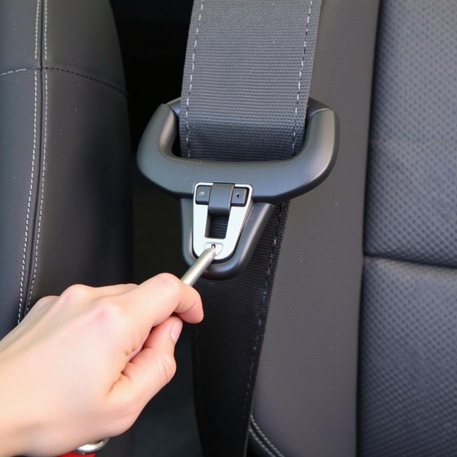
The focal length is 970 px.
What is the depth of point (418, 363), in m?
0.49
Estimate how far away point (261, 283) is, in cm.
44.3
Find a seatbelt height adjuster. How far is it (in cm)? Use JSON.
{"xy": [233, 185], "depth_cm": 41.8}
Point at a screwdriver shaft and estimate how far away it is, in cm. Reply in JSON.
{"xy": [198, 267], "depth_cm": 41.0}
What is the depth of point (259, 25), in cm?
43.8
